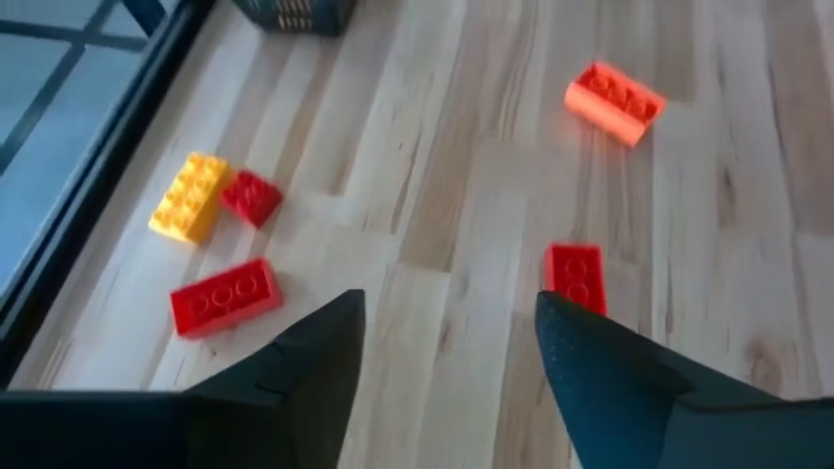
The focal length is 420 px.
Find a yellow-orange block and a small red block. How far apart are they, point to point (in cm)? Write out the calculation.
Yellow-orange block: at (184, 219), depth ≈ 29.9 cm
Small red block: at (250, 196), depth ≈ 30.5 cm
Offset across the image ≈ 4.8 cm
Depth offset = 30.5 − 29.9 = 0.6 cm
Total distance = √(offset across the image² + depth offset²) = √(4.8² + 0.6²) = 4.8 cm
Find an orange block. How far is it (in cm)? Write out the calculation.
Pixel: (606, 97)
Edge pixels: (577, 79), (651, 124)
Apparent size = √((651 − 577)² + (124 − 79)²) = 87 px
Physical size ≈ 6.4 cm
Depth = focal length × physical size / apparent size = 420 × 6.4 / 87 = 30.9 cm
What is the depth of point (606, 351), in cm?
7.6
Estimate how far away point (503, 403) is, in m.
0.259
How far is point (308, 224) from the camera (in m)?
0.315
